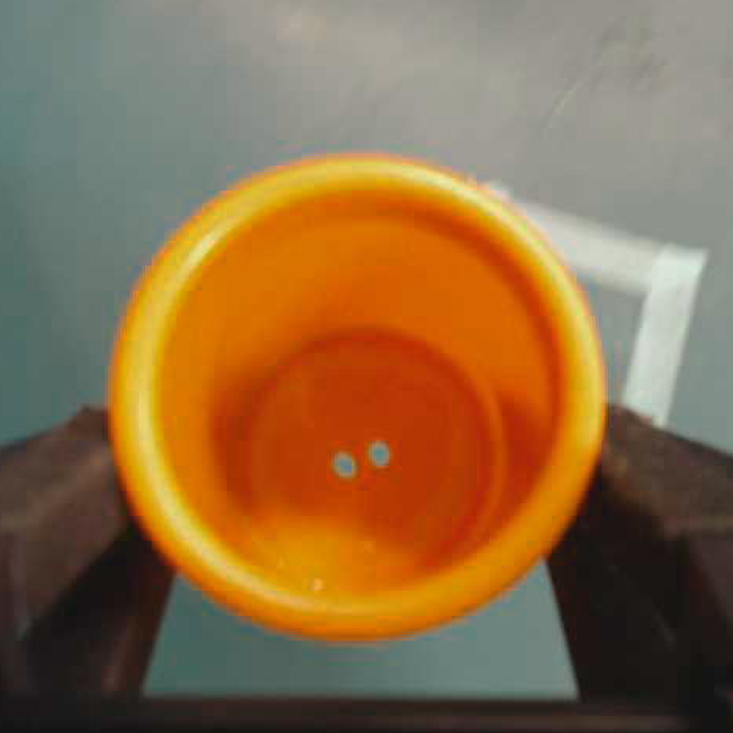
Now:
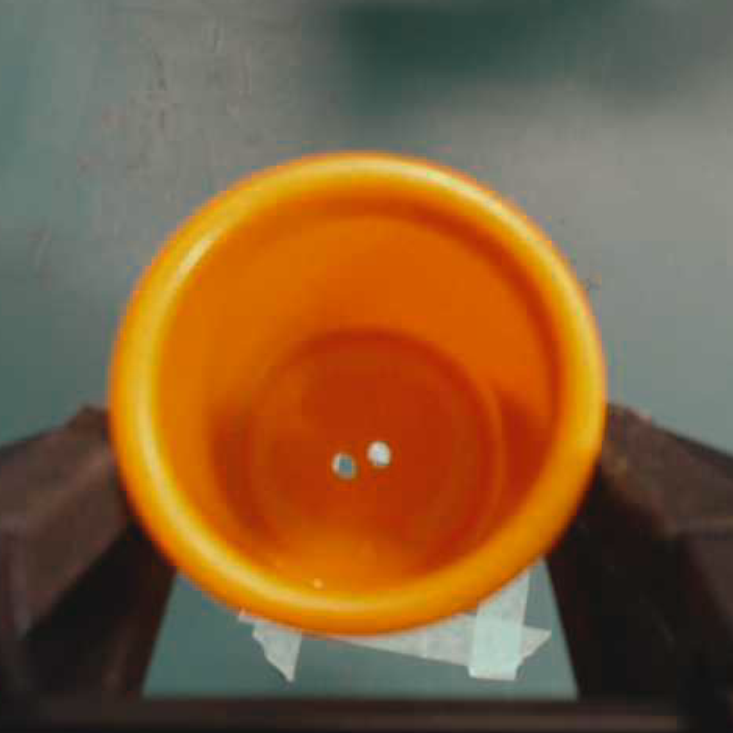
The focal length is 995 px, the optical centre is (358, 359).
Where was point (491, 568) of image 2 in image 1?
moved
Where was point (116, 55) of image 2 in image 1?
out of view
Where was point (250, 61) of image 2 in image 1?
out of view
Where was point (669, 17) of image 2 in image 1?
out of view
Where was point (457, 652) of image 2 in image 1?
hidden
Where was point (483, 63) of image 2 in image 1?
out of view
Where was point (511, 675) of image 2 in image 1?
hidden
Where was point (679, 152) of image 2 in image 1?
out of view
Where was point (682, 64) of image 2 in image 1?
out of view
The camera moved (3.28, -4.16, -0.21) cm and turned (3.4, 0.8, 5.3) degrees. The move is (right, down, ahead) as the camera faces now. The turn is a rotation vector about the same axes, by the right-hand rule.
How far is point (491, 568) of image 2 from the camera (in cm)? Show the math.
Match in image 1: it moved, so can't triangulate
Depth: about 10.9 cm
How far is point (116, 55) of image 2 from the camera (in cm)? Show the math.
Match in image 1: out of view, so can't triangulate
Depth: about 28.9 cm
